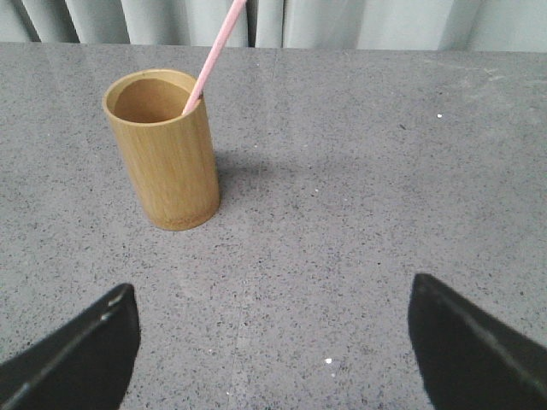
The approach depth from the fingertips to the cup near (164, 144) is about 22.1 centimeters.
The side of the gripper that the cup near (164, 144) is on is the left.
